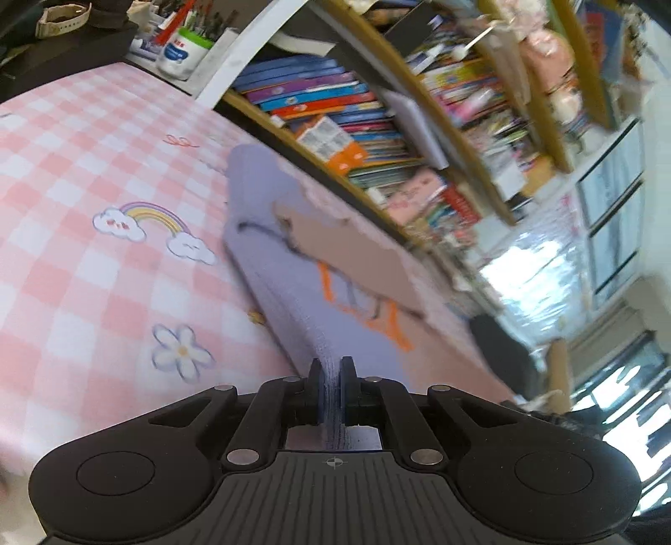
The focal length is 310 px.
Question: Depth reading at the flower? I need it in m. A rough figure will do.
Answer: 0.16 m

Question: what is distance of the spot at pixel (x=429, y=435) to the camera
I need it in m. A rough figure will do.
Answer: 0.07 m

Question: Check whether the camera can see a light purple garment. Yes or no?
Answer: yes

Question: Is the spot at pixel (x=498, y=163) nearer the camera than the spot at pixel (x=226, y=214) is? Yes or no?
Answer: no

